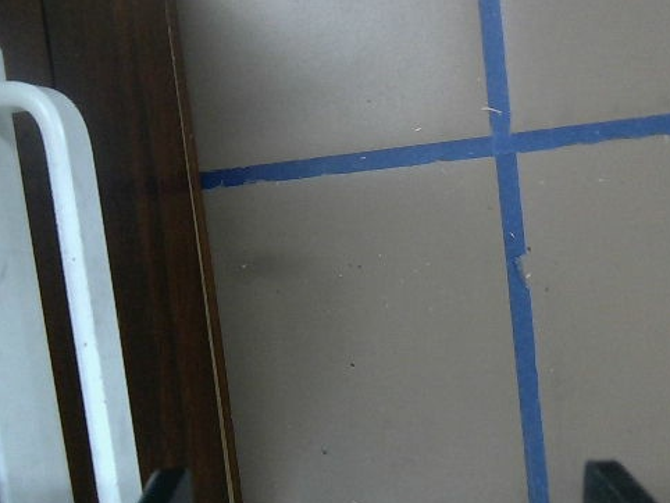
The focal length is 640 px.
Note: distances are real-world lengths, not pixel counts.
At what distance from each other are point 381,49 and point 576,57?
93mm

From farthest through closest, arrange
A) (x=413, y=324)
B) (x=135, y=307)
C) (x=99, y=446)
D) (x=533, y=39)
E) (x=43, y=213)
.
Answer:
(x=413, y=324) > (x=533, y=39) > (x=135, y=307) > (x=43, y=213) > (x=99, y=446)

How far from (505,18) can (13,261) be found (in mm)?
240

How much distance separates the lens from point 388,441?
1.121 feet

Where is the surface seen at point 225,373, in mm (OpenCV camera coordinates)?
(-60, 67, 358)

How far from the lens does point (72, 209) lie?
0.19 meters

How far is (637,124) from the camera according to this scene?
0.974 ft

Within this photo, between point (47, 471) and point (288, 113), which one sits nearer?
point (47, 471)

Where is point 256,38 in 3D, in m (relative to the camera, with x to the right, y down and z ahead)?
(-0.041, -0.112, 0.336)

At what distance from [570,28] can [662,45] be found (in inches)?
1.63

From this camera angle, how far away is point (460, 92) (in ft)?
1.03

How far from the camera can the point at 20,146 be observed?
211 millimetres

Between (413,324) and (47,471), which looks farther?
(413,324)

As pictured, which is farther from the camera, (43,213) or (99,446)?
(43,213)

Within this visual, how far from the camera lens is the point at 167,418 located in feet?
0.97

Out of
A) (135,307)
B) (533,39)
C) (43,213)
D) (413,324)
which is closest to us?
(43,213)

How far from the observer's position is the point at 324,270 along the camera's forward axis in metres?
0.34

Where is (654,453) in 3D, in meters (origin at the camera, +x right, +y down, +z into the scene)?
(0.154, 0.098, 0.310)

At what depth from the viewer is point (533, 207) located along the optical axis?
0.31m

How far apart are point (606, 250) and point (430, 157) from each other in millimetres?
96

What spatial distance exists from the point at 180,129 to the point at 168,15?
60 millimetres

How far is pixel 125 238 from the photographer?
0.27 metres

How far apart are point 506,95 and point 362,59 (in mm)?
74
